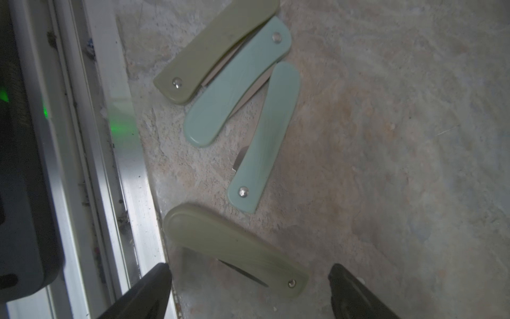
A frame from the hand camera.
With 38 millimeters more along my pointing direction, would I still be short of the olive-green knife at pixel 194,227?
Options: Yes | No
No
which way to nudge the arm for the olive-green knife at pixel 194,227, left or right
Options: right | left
left
